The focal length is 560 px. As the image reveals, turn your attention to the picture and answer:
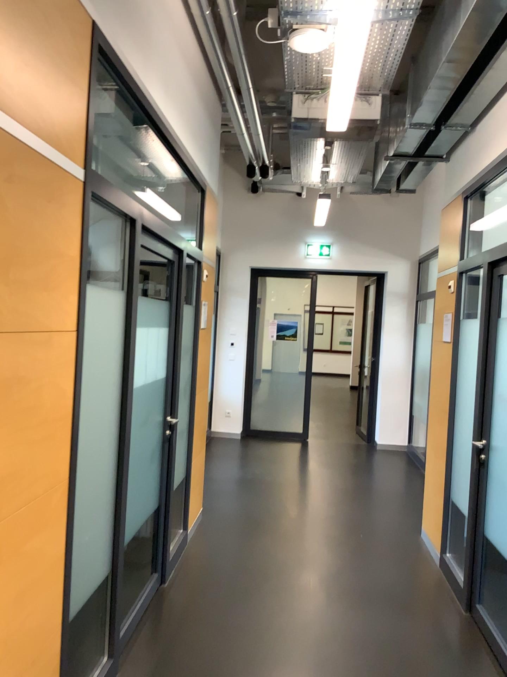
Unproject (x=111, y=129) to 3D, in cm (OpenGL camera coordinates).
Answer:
(-113, 161, -449)

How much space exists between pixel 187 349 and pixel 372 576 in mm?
1959

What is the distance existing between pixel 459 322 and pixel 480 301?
1.43ft

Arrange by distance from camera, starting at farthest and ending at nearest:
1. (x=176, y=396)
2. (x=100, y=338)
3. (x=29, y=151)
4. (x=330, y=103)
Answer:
(x=176, y=396), (x=330, y=103), (x=100, y=338), (x=29, y=151)

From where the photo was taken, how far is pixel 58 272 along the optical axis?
175 centimetres

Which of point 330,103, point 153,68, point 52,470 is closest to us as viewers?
point 52,470

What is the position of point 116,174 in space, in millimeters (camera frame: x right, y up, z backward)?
(-1062, 1218, -4387)

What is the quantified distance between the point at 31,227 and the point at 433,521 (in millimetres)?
3610

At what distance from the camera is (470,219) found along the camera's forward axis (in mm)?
3678

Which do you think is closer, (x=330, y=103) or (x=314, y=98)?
(x=330, y=103)

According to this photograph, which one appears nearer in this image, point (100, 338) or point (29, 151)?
point (29, 151)

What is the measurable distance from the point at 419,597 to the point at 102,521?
218cm

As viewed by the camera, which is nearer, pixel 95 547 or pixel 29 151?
pixel 29 151

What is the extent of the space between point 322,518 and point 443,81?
132 inches

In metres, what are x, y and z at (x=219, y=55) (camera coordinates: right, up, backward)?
(-0.21, 1.74, -3.56)

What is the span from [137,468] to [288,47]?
2.80m

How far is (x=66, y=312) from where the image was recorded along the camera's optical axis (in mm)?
1834

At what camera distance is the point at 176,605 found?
3.20m

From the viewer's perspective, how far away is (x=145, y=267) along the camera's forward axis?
403cm

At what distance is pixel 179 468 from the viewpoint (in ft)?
13.2

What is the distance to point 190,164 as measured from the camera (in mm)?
3498

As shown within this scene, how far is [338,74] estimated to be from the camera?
2.71m

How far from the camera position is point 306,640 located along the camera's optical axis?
2.93 m
